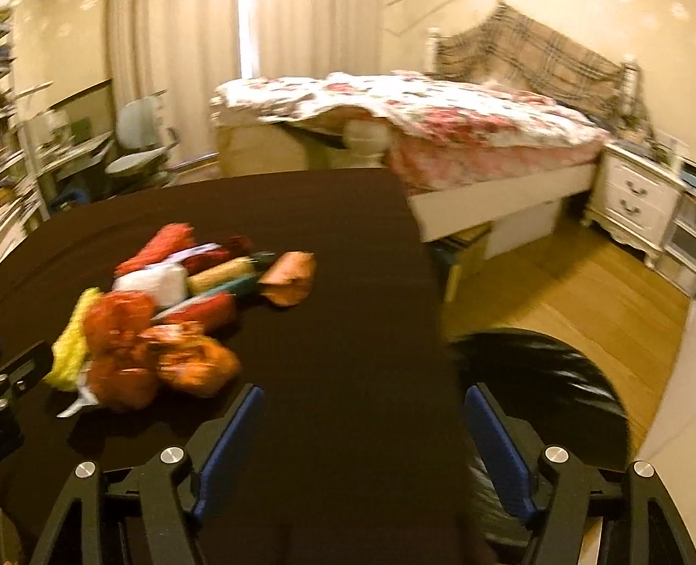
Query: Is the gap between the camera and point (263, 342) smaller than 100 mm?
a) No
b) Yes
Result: a)
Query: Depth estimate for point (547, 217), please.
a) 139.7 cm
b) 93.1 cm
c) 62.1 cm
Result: a)
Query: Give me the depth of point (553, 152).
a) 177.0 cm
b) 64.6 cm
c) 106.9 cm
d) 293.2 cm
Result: c)
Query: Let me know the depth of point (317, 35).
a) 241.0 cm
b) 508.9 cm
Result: a)
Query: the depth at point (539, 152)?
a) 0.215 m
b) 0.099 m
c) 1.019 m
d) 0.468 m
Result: c)
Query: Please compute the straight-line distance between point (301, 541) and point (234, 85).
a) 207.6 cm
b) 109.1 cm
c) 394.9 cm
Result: a)
